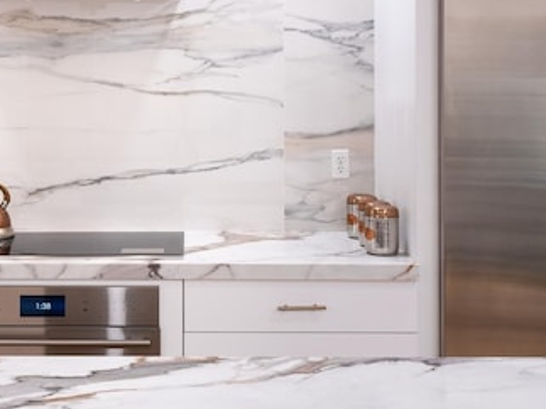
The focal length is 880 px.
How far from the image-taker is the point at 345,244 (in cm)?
301

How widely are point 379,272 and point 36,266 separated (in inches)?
40.3

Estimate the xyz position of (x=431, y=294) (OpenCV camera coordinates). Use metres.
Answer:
(0.48, 0.27, 2.69)

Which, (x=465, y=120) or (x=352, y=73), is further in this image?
(x=352, y=73)

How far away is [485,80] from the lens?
2.62 m

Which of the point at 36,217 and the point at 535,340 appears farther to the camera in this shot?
the point at 36,217

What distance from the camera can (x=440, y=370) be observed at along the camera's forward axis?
1.35 m

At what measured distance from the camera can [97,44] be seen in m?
3.22

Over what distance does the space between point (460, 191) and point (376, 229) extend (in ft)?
0.95

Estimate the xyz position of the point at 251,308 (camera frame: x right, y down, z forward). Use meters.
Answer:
(-0.07, 0.31, 2.65)

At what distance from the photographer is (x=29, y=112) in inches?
127

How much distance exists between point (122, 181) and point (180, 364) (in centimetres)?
197

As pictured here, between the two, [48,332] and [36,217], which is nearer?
[48,332]

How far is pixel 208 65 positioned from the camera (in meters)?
3.24

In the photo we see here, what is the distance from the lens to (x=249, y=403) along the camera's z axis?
3.90ft

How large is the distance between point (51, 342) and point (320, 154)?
120 cm

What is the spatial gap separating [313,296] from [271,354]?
214 millimetres

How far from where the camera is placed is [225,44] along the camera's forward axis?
3.23 metres

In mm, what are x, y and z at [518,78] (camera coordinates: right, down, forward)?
(736, -378, 2624)

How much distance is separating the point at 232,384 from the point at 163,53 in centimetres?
215

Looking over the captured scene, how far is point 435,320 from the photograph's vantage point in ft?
8.87
